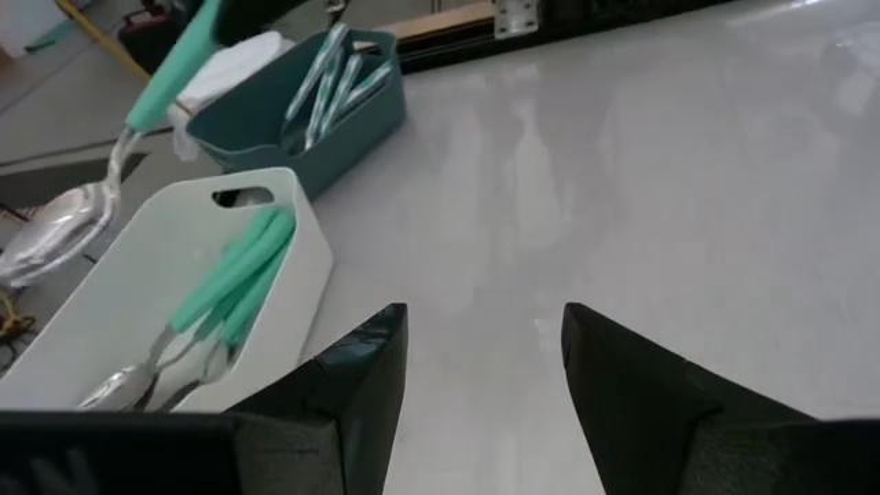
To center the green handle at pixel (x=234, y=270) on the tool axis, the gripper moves 16.0 cm left and 6.5 cm down.
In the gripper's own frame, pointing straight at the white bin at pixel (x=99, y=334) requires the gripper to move down.
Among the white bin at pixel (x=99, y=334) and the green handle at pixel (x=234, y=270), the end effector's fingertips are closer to the green handle.
